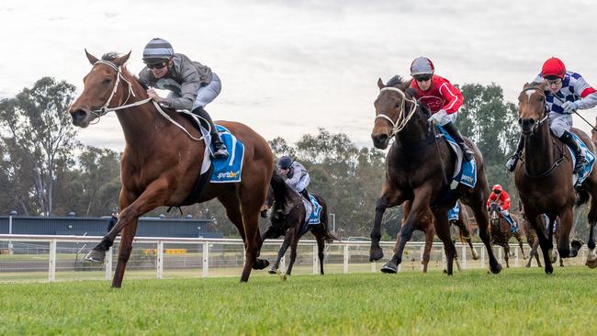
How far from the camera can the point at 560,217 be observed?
10039 mm

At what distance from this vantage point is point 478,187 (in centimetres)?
1103

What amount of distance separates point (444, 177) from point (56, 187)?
53920mm

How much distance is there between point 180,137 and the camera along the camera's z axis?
26.5 ft

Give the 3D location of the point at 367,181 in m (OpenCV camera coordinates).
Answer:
(5.82, 1.12, 65.12)

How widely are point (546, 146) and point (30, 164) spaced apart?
171 ft

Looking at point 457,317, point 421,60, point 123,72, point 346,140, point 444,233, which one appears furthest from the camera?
point 346,140

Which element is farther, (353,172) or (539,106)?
(353,172)

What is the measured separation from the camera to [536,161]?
32.3ft

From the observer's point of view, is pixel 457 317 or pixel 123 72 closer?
pixel 457 317

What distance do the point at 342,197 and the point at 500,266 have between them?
172ft

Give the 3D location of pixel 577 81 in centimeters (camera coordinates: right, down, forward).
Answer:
(377, -117, 1049)

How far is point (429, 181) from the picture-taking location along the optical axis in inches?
348

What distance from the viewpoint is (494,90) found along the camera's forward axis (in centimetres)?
7762

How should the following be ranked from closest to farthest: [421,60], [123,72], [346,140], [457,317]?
1. [457,317]
2. [123,72]
3. [421,60]
4. [346,140]

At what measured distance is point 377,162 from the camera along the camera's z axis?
233 feet

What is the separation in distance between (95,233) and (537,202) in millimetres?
38331

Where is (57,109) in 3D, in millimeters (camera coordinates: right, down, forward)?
(-17594, -4256, 56656)

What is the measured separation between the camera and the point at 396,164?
351 inches

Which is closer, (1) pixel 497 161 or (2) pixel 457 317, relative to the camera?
(2) pixel 457 317

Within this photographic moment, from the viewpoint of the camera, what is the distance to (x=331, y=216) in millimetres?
60531

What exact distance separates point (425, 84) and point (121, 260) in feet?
14.1

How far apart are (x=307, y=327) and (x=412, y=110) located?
507 centimetres
